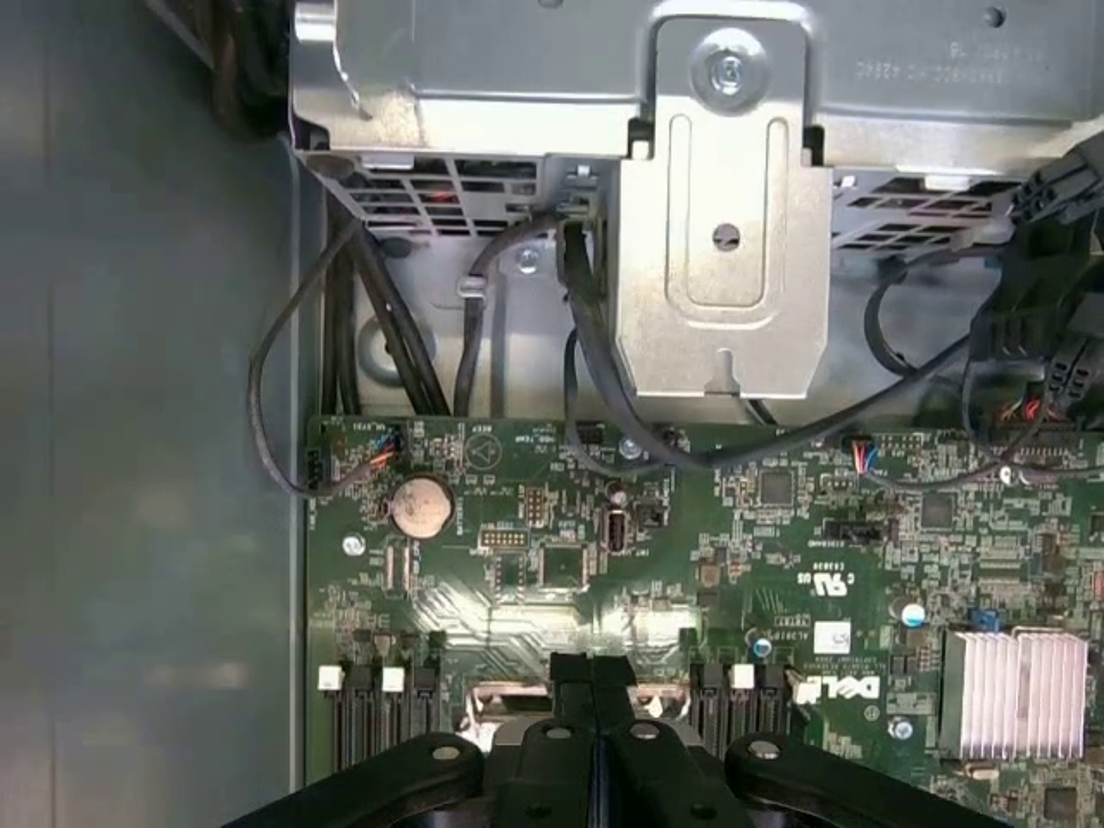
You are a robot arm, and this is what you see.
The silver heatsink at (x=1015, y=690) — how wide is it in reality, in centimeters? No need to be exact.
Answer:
5
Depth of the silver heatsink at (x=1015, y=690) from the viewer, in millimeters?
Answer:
236
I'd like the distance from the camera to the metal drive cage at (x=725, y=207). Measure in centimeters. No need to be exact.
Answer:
15
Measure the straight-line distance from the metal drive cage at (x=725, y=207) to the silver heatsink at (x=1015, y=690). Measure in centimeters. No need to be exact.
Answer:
21
